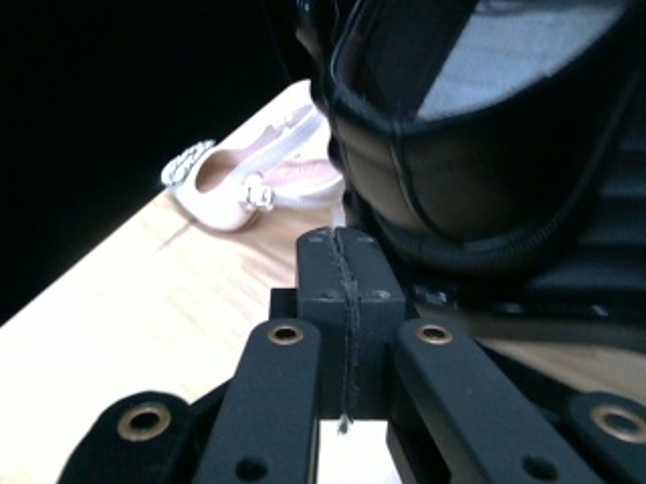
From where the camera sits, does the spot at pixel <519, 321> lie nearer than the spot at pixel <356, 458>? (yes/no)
yes
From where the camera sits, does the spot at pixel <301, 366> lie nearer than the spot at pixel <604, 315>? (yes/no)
yes
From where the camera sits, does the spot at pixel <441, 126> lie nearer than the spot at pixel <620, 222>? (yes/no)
yes
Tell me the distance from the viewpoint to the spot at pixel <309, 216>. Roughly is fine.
About 378 millimeters from the camera.
